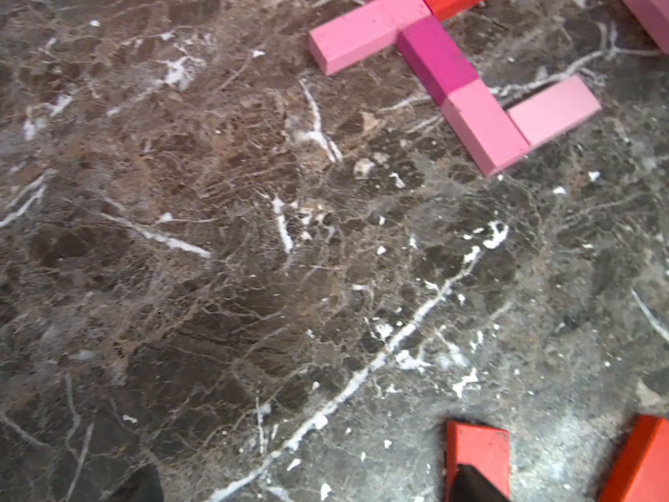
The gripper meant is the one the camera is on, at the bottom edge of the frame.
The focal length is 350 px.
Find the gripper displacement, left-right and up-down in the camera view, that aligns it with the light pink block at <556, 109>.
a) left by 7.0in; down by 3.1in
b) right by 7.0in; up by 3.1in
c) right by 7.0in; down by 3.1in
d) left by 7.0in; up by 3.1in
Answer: b) right by 7.0in; up by 3.1in
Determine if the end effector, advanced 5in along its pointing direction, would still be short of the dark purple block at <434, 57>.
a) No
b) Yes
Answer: b) Yes
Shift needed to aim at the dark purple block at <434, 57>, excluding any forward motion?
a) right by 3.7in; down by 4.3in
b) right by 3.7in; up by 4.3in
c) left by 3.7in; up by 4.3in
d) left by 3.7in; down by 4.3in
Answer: b) right by 3.7in; up by 4.3in
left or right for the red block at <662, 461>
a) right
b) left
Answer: a) right
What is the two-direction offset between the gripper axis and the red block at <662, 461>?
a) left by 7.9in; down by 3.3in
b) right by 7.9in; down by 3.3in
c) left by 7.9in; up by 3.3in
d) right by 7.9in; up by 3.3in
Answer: b) right by 7.9in; down by 3.3in
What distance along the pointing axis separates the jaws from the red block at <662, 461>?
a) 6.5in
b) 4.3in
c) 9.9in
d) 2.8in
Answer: d) 2.8in
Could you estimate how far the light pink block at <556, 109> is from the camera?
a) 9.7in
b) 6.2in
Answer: a) 9.7in
